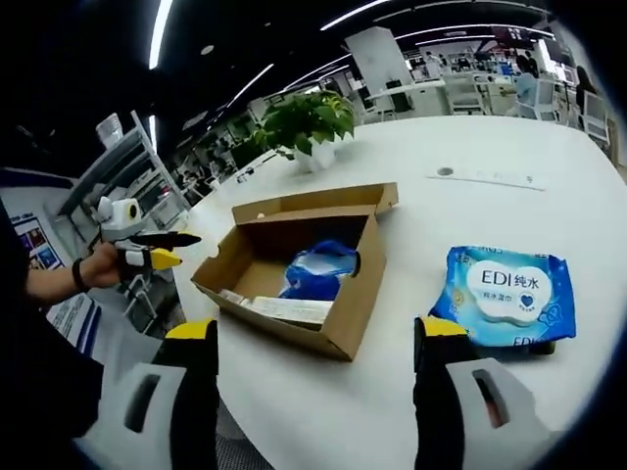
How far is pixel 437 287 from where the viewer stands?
0.219 meters

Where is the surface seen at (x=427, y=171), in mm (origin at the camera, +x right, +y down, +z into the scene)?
(267, -140, 421)

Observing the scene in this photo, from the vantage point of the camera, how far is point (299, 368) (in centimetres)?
21.6

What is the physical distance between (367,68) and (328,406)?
6064mm

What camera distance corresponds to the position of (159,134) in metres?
3.889

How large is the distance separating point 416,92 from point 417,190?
287.7cm

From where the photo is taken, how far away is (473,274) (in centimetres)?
16.9

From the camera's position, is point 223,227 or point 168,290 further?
point 168,290

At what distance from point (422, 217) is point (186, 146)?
6.575 meters

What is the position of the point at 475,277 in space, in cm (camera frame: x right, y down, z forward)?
(17.0, 4.9, 16.5)

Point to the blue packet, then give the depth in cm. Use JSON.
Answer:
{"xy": [318, 269], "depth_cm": 25.5}

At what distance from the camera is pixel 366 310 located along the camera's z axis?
223 millimetres

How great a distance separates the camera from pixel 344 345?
0.180m

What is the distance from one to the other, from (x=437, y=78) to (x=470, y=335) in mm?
5397

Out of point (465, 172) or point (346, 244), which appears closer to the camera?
point (346, 244)

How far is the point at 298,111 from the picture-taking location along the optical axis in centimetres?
55.3

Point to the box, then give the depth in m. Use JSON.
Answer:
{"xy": [348, 309], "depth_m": 0.184}

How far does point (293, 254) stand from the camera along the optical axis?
0.380 m
